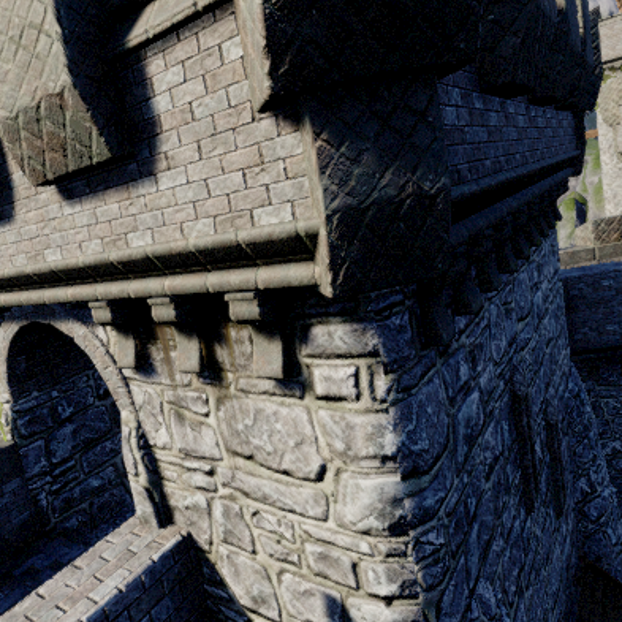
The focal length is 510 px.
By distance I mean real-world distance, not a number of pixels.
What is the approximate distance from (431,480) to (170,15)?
440cm

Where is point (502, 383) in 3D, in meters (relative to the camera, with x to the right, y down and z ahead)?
(2.44, 0.93, 7.18)

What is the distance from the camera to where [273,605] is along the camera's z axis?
561cm

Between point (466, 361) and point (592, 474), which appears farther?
point (592, 474)

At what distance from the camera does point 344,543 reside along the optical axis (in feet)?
15.9

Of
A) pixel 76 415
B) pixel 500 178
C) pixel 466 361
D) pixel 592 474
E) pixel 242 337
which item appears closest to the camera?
pixel 242 337

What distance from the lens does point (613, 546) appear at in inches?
492

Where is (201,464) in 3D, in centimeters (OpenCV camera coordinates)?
(-124, 170, 560)

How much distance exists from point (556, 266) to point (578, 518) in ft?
17.9

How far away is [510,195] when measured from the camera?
642 centimetres

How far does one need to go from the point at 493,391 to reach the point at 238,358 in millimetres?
3484

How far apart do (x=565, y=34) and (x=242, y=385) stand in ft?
19.1

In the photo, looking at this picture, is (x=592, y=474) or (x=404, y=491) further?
(x=592, y=474)

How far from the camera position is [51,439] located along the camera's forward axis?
26.7 feet

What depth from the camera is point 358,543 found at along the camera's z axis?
15.7ft

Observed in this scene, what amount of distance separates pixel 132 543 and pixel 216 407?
217 centimetres

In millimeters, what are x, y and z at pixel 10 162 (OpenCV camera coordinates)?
(-3388, -1677, 5178)

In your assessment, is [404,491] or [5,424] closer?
[404,491]

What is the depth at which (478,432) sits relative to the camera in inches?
241

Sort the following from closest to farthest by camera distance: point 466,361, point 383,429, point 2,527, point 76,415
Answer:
point 383,429
point 466,361
point 2,527
point 76,415

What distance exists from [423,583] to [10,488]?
6363mm

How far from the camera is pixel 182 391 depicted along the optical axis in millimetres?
5440

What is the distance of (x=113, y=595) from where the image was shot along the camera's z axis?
5.10 meters
